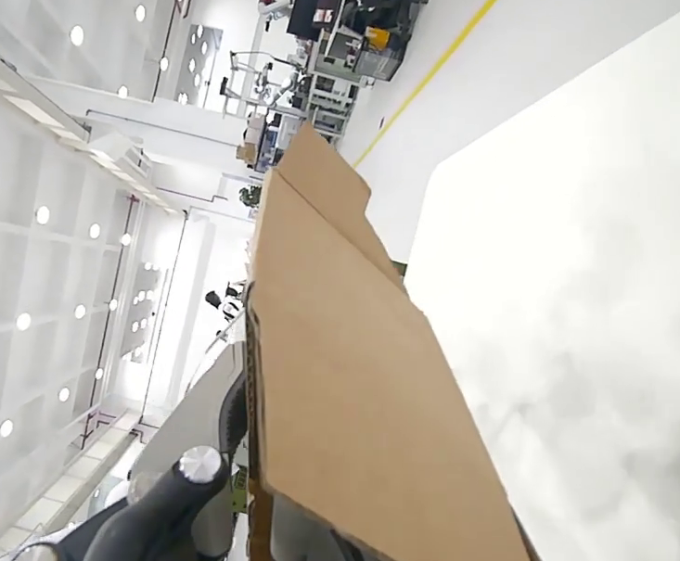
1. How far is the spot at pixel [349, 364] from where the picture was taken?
It's about 9.1 centimetres away.
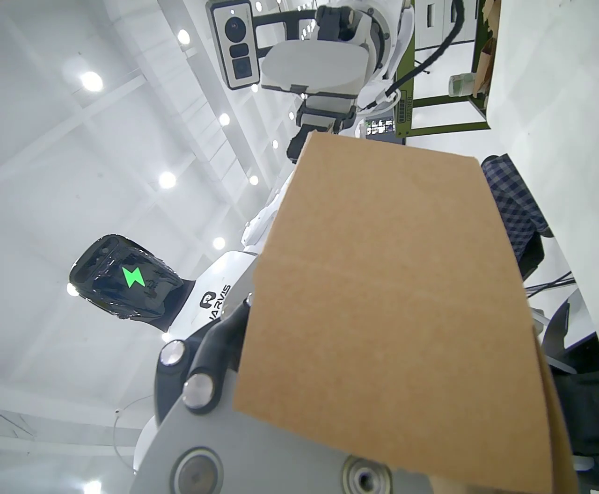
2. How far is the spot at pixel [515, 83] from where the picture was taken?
It's about 32.1 centimetres away.
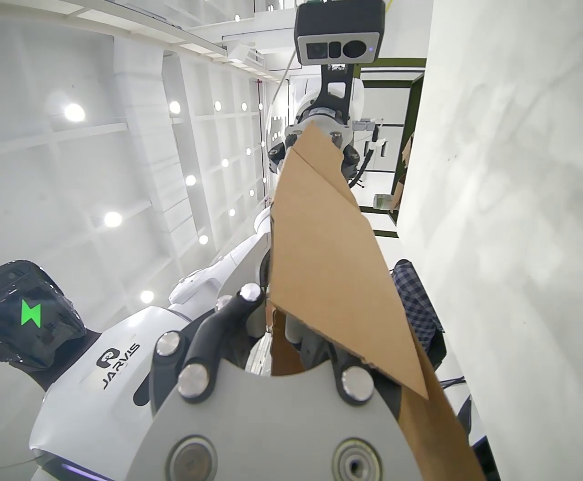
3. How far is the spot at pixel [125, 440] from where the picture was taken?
It's about 25.7 centimetres away.
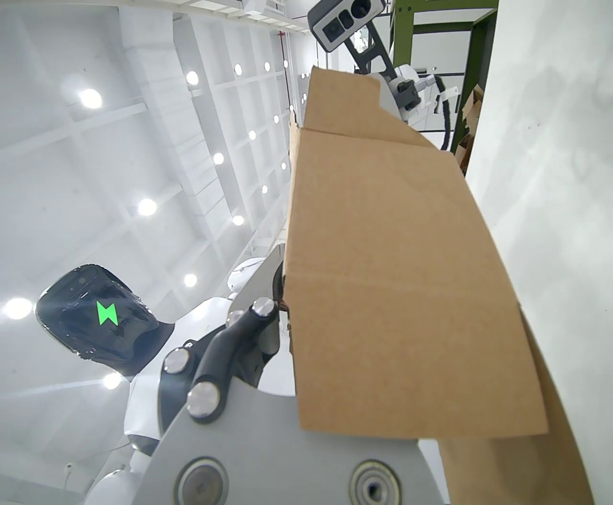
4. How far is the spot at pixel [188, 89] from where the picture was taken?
It's about 378.1 centimetres away.
